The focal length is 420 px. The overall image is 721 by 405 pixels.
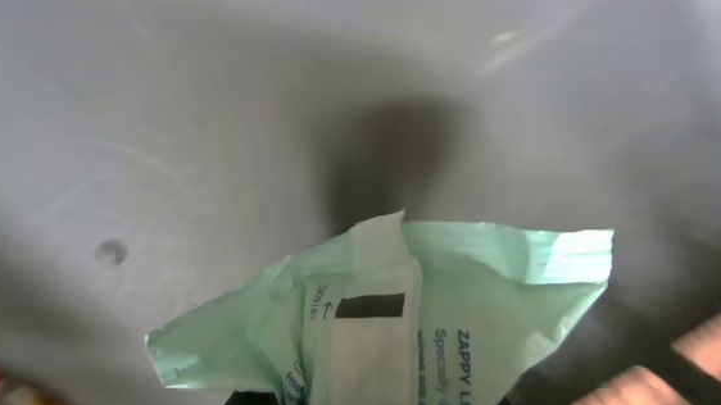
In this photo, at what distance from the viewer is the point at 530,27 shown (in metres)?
0.103

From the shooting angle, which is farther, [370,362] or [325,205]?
[325,205]

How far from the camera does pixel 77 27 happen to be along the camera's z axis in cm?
9.2

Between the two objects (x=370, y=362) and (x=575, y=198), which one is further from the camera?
(x=575, y=198)

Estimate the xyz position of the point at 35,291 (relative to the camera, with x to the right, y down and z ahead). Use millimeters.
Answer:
(-86, 23, 109)

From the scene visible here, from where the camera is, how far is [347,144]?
0.352 ft

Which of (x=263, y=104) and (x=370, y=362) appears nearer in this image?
(x=370, y=362)

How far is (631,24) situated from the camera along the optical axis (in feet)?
0.346

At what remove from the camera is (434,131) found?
10.9cm

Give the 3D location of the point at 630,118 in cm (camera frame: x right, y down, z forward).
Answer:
(7.4, -2.3, 11.3)

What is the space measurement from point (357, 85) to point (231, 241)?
5.2cm

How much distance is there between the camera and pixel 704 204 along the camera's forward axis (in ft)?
0.403

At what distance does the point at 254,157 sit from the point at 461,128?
5.4 centimetres

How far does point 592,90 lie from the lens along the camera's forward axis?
0.110 m

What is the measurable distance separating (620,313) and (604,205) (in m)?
0.037

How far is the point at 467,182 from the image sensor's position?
0.114 metres
